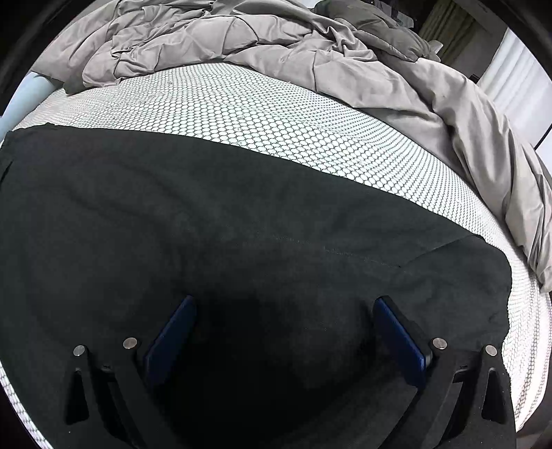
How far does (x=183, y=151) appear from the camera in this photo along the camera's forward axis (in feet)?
0.564

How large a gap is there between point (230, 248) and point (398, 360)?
0.112 meters

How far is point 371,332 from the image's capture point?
0.113 m

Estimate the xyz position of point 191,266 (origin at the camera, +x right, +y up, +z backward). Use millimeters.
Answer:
(-51, -25, -119)

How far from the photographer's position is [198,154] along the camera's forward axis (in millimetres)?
173

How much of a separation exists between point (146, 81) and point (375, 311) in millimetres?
536

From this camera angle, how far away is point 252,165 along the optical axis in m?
0.174

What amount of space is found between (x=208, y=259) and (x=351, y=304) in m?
0.093

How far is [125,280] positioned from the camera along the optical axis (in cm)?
10.5

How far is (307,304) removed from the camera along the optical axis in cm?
11.8

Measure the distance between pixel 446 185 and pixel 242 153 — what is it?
0.340 meters

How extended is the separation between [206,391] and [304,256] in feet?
0.334

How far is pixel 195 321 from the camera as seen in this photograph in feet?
0.333

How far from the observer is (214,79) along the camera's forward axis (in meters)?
0.333

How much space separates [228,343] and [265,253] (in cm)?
5.9

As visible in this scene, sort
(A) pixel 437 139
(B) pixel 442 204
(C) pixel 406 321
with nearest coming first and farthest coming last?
(C) pixel 406 321, (B) pixel 442 204, (A) pixel 437 139

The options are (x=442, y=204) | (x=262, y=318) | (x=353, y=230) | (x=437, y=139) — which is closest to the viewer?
(x=262, y=318)

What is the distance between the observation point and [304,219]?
0.501ft

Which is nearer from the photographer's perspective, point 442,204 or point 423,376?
point 423,376

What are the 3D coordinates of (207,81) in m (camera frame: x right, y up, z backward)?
(-0.132, 0.275, -0.326)

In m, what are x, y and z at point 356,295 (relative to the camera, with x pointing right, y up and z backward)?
(0.052, -0.046, -0.126)

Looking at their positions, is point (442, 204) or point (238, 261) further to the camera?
point (442, 204)

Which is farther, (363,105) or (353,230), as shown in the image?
(363,105)
